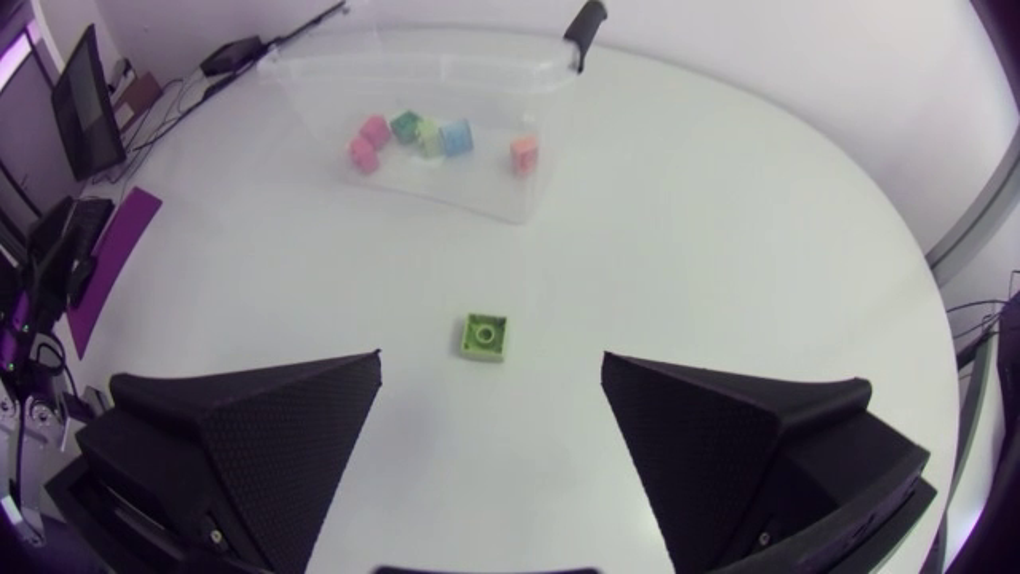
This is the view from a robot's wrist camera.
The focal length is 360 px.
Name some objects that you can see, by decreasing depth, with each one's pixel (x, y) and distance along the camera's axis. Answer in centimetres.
- pink block: [362, 153], 33.5 cm
- pink block: [376, 131], 29.2 cm
- green square block: [483, 337], 27.8 cm
- green square block: [429, 137], 27.6 cm
- green square block: [405, 126], 27.1 cm
- blue block: [456, 137], 26.4 cm
- pink block: [525, 152], 25.2 cm
- clear plastic container: [478, 121], 23.7 cm

